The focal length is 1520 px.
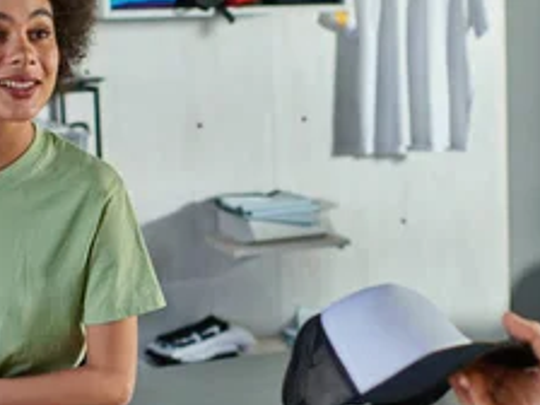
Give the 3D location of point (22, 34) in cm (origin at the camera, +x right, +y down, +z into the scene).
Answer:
(-33, -22, 202)

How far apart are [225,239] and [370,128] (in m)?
0.57

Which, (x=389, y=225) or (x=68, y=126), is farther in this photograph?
(x=389, y=225)

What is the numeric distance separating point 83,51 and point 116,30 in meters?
2.15

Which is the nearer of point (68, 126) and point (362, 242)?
point (68, 126)

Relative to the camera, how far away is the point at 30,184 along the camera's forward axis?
1958 millimetres

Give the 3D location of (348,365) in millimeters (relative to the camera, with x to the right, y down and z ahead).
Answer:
(65, 134, 1252)

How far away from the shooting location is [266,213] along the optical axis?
4.30 m

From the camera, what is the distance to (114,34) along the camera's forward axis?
14.2 ft

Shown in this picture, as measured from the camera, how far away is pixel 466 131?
4644 millimetres

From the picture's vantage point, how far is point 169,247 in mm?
4520

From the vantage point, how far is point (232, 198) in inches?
175

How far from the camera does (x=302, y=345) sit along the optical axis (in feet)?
4.43

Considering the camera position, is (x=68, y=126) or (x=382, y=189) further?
(x=382, y=189)

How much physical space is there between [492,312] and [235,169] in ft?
3.66

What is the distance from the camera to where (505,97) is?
4986 millimetres

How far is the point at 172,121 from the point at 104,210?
8.29ft

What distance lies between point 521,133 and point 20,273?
10.9 ft

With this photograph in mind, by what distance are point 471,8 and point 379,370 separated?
3.53m

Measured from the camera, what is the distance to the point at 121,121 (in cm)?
438

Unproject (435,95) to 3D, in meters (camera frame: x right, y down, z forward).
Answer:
(0.50, -0.32, 4.57)
